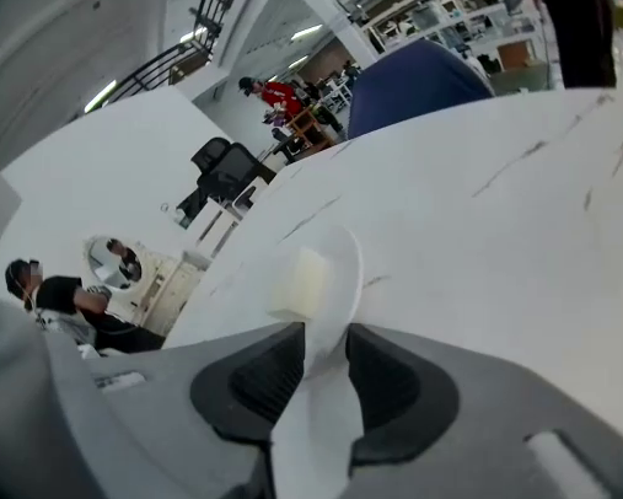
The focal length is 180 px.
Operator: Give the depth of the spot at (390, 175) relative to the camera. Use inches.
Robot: 6.5 in, roughly.
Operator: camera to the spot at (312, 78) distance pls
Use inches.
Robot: Close to 156.0 in.
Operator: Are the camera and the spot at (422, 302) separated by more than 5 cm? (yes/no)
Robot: Yes
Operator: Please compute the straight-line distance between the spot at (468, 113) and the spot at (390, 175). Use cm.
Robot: Somewhere around 11.5 cm.
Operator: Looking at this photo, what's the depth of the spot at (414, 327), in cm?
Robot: Its depth is about 8.7 cm.
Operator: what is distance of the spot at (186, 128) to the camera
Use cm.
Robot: The spot at (186, 128) sits about 144.1 cm away.
